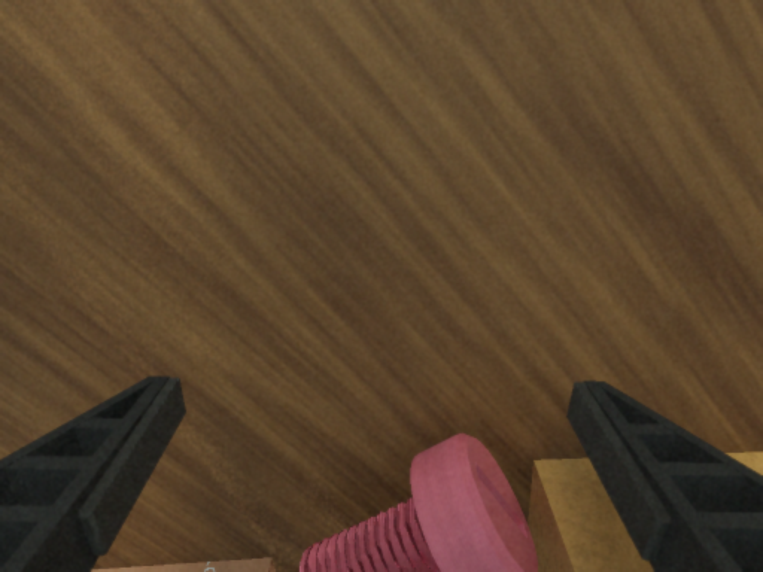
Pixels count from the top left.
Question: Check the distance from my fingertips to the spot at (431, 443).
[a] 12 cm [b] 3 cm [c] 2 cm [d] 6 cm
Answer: [b] 3 cm

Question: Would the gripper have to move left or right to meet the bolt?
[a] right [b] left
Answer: [a] right

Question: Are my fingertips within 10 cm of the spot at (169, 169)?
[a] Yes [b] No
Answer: [a] Yes

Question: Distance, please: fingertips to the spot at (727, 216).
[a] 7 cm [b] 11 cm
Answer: [a] 7 cm

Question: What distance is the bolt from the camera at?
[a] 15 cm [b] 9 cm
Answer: [b] 9 cm

